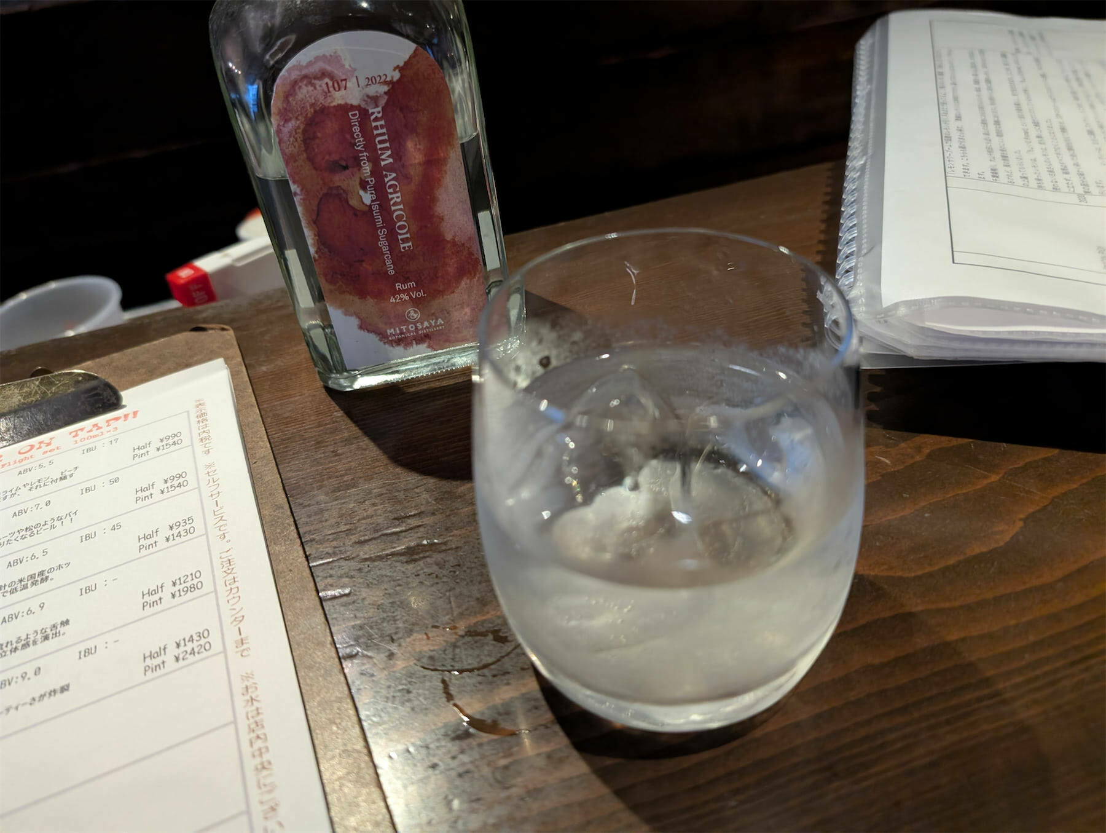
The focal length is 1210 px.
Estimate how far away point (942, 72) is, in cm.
47.5
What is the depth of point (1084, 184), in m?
0.39
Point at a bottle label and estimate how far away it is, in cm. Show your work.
Pixel: (381, 193)
Opposite edges: (342, 34), (418, 353)
Span in the image = √((418 - 342)² + (353 - 34)²) = 328 px
Actual span ≈ 9.4 cm
Depth = focal length × actual span / span in the image = 1210 × 9.4 / 328 = 34.7 cm
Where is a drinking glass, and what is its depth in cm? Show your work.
Pixel: (671, 471)
Opposite edges: (658, 232), (680, 728)
Span in the image = √((680 - 658)² + (728 - 232)²) = 496 px
Actual span ≈ 10.2 cm
Depth = focal length × actual span / span in the image = 1210 × 10.2 / 496 = 24.9 cm
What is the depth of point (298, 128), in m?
0.33
